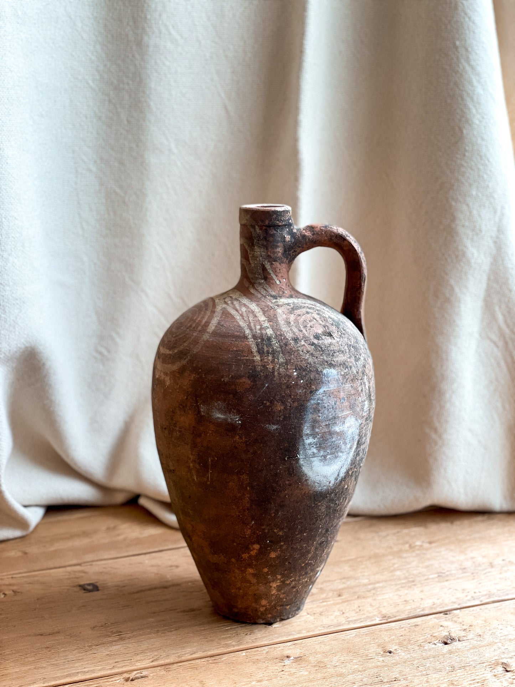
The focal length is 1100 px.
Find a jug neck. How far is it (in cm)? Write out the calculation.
Pixel: (265, 249)
Edge pixels: (264, 295), (265, 205)
Apparent size = sqrt((265 - 264)^2 + (295 - 205)^2) = 90 px
Actual size ≈ 8.6 cm
Depth = focal length * actual size / apparent size = 1100 * 8.6 / 90 = 105.1 cm
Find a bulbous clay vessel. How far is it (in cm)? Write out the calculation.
Pixel: (266, 418)
Edge pixels: (248, 621), (283, 205)
Apparent size = sqrt((283 - 248)^2 + (621 - 205)^2) = 417 px
Actual size ≈ 38.3 cm
Depth = focal length * actual size / apparent size = 1100 * 38.3 / 417 = 101.0 cm
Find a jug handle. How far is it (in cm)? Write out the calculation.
Pixel: (350, 261)
Edge pixels: (317, 224), (365, 339)
Apparent size = sqrt((365 - 317)^2 + (339 - 224)^2) = 125 px
Actual size ≈ 12.2 cm
Depth = focal length * actual size / apparent size = 1100 * 12.2 / 125 = 107.4 cm
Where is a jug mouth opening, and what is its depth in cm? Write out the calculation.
Pixel: (266, 215)
Edge pixels: (240, 214), (290, 216)
Apparent size = sqrt((290 - 240)^2 + (216 - 214)^2) = 50 px
Actual size ≈ 4.8 cm
Depth = focal length * actual size / apparent size = 1100 * 4.8 / 50 = 105.6 cm
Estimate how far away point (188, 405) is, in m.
0.996
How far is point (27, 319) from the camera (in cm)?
121.3
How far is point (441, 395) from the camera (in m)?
1.269
